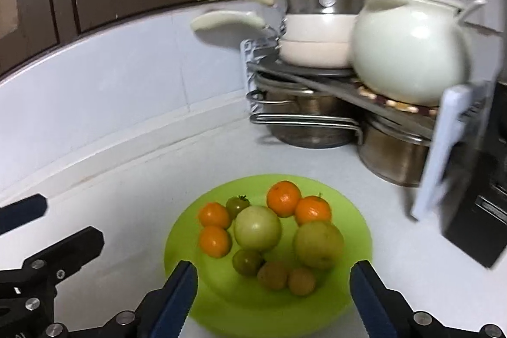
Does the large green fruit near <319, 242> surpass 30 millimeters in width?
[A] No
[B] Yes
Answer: B
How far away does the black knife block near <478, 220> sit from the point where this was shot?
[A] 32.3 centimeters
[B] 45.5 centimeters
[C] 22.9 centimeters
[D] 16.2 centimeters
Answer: C
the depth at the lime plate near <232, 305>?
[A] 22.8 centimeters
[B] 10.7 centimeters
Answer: A
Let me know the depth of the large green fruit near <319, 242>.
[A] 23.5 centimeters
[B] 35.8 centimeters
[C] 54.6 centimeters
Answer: A
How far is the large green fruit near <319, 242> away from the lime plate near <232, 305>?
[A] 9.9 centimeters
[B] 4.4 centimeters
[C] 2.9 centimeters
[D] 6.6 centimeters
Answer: A
